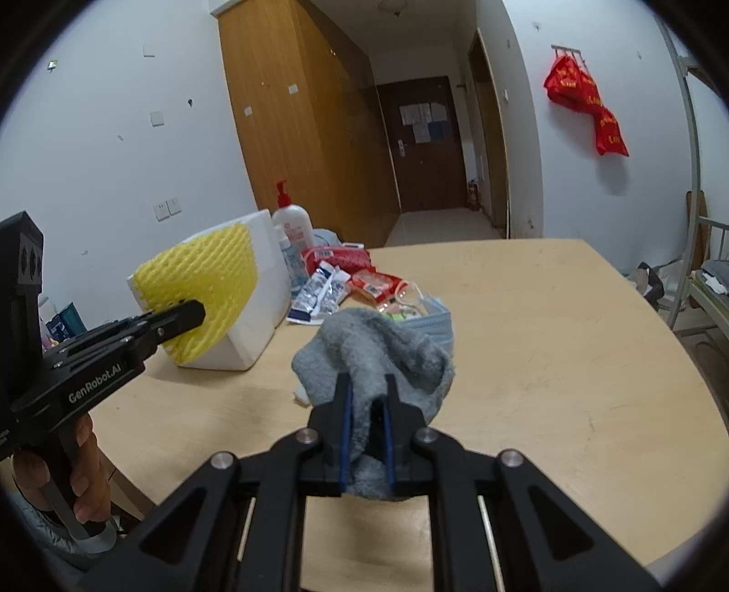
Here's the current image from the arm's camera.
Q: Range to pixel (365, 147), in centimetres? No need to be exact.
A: about 239 centimetres
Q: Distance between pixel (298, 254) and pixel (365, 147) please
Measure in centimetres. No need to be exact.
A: about 243 centimetres
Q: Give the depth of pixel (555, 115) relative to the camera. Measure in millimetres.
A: about 954 millimetres
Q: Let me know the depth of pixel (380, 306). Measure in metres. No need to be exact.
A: about 0.39 metres
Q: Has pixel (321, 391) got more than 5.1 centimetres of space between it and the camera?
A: yes
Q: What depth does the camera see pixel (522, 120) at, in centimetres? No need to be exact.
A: about 122 centimetres
